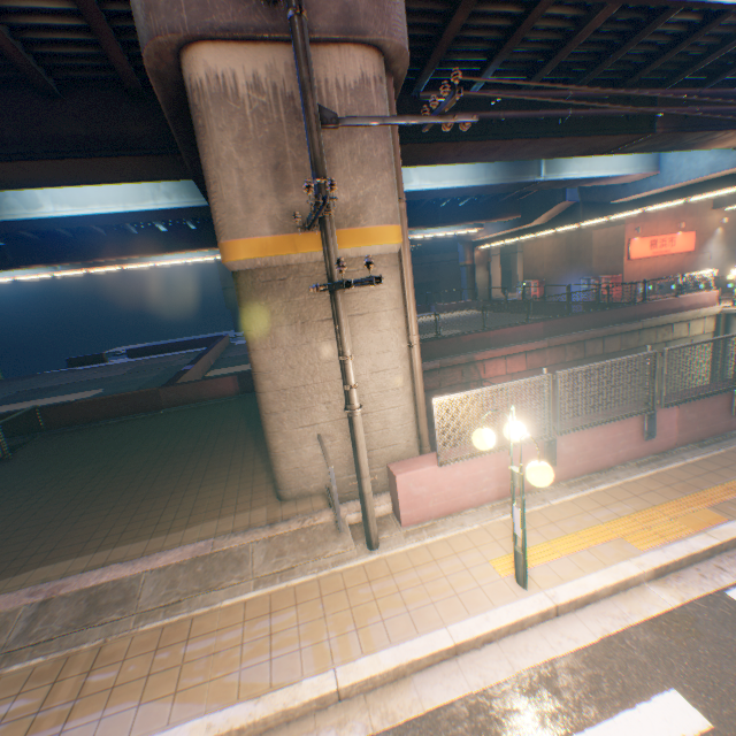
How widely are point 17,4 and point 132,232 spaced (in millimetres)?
19023

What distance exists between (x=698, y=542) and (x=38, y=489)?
13573 mm

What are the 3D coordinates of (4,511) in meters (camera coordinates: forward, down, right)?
(8.35, 3.25, -8.26)

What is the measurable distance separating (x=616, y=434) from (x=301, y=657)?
6.61m

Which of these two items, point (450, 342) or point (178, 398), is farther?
point (450, 342)

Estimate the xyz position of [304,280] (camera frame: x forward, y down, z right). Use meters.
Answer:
(6.55, -1.57, -1.14)

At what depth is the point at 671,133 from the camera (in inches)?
506

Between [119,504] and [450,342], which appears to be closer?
[119,504]

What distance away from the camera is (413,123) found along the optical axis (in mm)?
4871

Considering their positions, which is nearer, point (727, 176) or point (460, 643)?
point (460, 643)

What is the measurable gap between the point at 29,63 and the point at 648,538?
45.4 ft

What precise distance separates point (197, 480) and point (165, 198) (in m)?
11.1

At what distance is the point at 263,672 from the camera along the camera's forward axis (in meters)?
4.18

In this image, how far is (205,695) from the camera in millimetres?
4020

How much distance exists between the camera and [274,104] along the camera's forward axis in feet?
19.3

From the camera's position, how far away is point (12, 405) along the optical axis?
65.7 ft

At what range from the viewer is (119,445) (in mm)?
11609

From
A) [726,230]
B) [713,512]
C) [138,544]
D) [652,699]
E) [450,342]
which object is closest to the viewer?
[652,699]

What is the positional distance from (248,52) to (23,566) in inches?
364

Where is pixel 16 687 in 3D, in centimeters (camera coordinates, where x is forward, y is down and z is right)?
(439, 381, -419)

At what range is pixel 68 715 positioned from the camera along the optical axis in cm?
399

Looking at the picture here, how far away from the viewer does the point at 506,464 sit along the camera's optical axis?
6.58 meters

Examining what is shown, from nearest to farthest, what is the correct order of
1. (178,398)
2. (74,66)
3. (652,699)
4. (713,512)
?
(652,699), (713,512), (74,66), (178,398)
